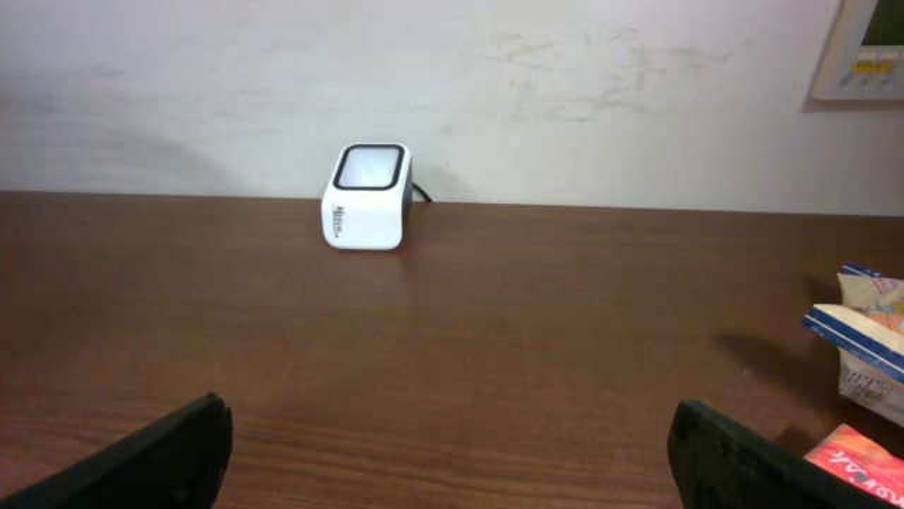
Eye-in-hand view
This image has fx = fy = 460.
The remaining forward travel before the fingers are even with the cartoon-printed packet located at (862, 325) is 16.1 centimeters.
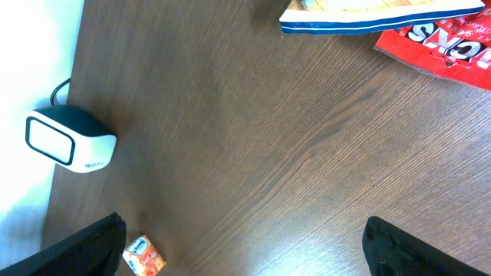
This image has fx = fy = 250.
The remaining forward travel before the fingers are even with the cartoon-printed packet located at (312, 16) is 14.5 centimeters.
